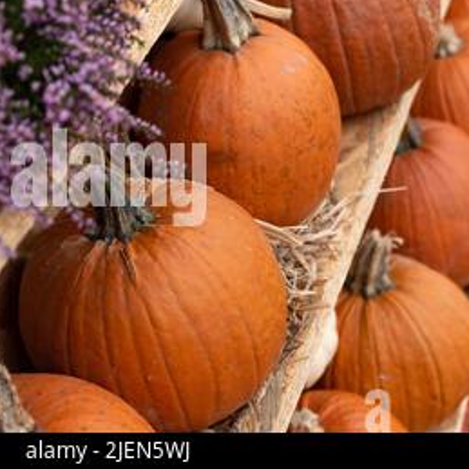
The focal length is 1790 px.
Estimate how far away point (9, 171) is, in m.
1.195
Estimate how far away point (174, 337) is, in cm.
146.7
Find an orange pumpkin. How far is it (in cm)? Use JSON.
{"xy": [160, 308], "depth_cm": 146.1}
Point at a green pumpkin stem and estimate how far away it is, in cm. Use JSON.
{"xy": [223, 15], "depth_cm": 165.8}
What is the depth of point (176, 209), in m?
1.505
